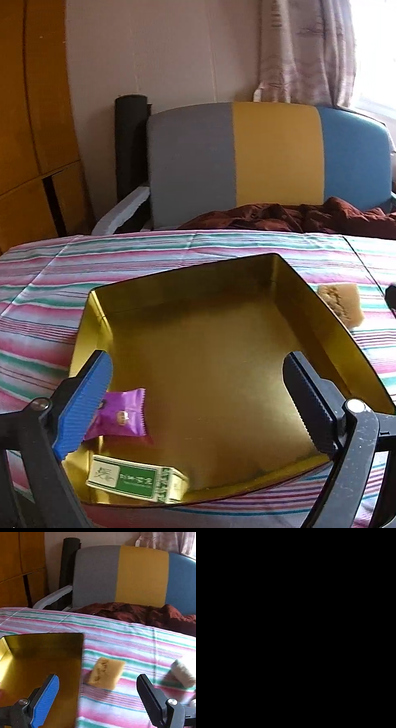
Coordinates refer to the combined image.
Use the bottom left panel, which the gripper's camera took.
**Question:** Set the gripper width for the tan cake at (106, 674): how wide is it?
**Answer:** My estimate is 2.3 inches.

